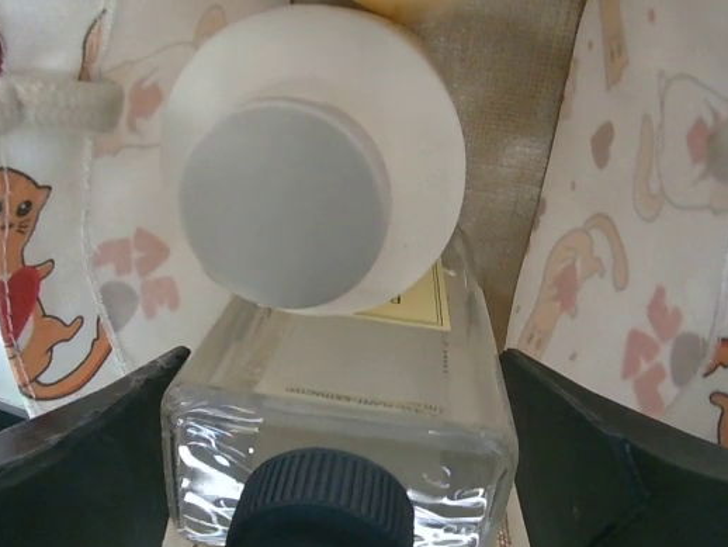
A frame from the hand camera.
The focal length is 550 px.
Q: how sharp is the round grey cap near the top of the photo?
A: a bit blurry
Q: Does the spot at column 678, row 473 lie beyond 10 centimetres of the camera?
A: nope
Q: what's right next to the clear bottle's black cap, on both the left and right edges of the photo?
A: dark gripper fingers
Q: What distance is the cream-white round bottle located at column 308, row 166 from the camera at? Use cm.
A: 9.5 centimetres
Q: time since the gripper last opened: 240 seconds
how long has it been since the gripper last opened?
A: it's been 240 seconds since the gripper last opened.
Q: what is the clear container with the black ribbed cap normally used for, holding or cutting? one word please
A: holding
